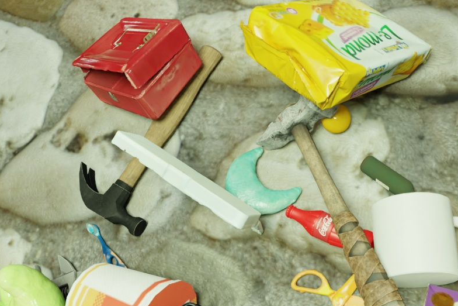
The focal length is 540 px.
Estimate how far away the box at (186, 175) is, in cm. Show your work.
Edge pixels: (115, 133), (257, 225)
Actual span parallel to the image plane ≈ 21.5 cm
Span in the image = √((257 - 115)² + (225 - 133)²) = 169 px
Distance from the camera = focal length · actual span / span in the image = 540 · 21.5 / 169 = 68.7 cm
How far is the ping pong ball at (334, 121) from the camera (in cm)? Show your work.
Edge pixels: (326, 130), (349, 110)
Actual span parallel to the image plane ≈ 4.1 cm
Span in the image = √((349 - 326)² + (130 - 110)²) = 30 px
Distance from the camera = focal length · actual span / span in the image = 540 · 4.1 / 30 = 73.8 cm
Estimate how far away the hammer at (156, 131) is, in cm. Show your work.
Edge pixels: (212, 47), (129, 232)
Actual span parallel to the image plane ≈ 30.5 cm
Span in the image = √((212 - 129)² + (232 - 47)²) = 203 px
Distance from the camera = focal length · actual span / span in the image = 540 · 30.5 / 203 = 81.1 cm
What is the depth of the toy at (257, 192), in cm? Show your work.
Edge pixels: (235, 158), (284, 209)
Actual span parallel to the image plane ≈ 9.6 cm
Span in the image = √((284 - 235)² + (209 - 158)²) = 71 px
Distance from the camera = focal length · actual span / span in the image = 540 · 9.6 / 71 = 73.0 cm
